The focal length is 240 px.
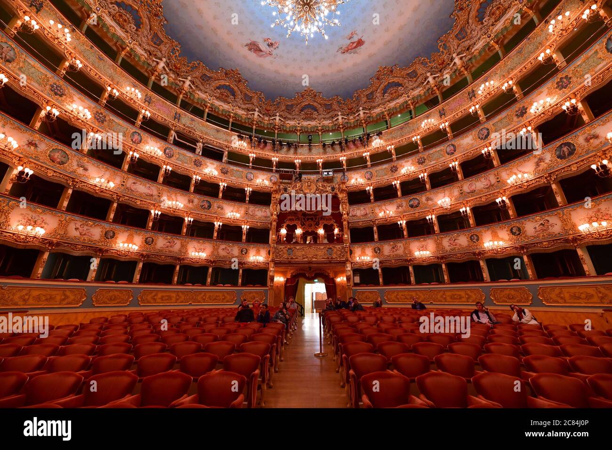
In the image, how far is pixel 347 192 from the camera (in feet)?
67.8

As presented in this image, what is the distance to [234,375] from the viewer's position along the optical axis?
302 centimetres

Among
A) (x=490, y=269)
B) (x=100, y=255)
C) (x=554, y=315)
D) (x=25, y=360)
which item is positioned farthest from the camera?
(x=490, y=269)

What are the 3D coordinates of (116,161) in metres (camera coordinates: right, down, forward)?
(-12.72, -4.29, 16.03)

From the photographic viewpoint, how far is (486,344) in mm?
4695

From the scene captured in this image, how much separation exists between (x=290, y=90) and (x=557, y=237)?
869 inches

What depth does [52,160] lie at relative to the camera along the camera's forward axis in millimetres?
11109

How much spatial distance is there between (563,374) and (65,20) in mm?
22745

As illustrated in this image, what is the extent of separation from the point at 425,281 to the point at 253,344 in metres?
15.5

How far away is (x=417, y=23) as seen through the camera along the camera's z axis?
57.6ft

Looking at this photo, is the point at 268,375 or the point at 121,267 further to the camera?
the point at 121,267

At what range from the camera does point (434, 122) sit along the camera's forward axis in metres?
18.5

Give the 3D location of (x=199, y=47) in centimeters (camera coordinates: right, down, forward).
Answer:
(-833, -1384, 1861)

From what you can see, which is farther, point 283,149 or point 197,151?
point 283,149

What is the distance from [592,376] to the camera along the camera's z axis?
2.89 meters

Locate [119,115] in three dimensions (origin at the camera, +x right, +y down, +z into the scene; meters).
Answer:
(-11.80, -6.94, 15.10)

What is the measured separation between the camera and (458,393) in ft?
9.34

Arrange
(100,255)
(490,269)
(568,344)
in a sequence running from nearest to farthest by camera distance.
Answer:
(568,344) → (100,255) → (490,269)

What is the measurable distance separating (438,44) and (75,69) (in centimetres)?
2398

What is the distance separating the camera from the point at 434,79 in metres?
19.3

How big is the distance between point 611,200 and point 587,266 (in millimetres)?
2814

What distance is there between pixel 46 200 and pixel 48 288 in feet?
20.4

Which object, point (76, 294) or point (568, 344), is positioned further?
point (76, 294)
